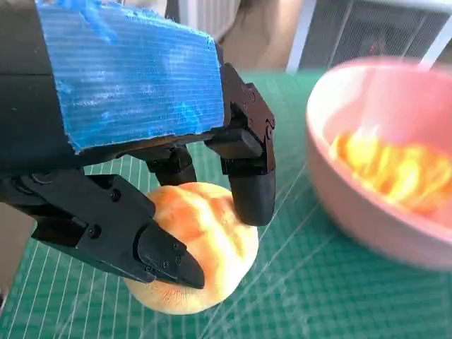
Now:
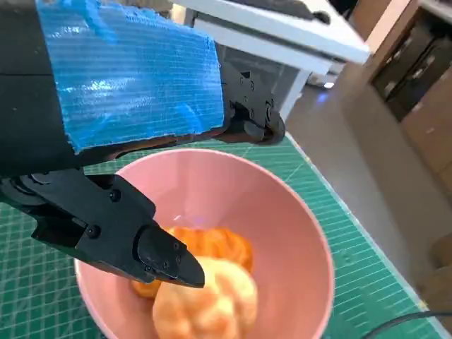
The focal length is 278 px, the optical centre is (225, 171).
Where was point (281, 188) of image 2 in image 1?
out of view
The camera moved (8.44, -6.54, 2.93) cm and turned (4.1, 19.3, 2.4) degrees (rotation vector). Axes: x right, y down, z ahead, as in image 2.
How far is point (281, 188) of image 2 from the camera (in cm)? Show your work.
In image 1: out of view, so can't triangulate
Depth ≈ 26.6 cm
